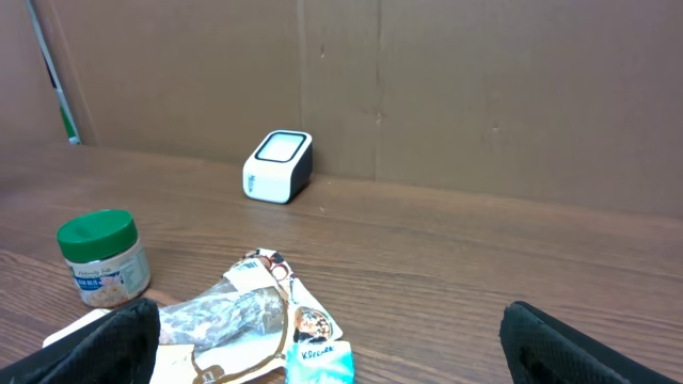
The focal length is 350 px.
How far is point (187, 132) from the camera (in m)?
0.78
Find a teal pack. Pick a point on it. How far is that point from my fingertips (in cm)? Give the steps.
Where the fingertips would meet: pixel (337, 317), depth ≈ 9.5 cm
Teal pack: pixel (318, 361), depth ≈ 26.6 cm
Ahead = object depth − fingertip depth = 26.6 − 9.5 = 17.1 cm
Right of the fingertips ≈ -1.5 cm
Down from the fingertips ≈ 9.7 cm
Distance = √(ahead² + right² + down²) = √(17.1² + (-1.5)² + 9.7²) = 19.7 cm
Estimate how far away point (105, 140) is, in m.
0.89
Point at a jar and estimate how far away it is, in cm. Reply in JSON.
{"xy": [98, 239], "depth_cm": 32.5}
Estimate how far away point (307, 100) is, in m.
0.64
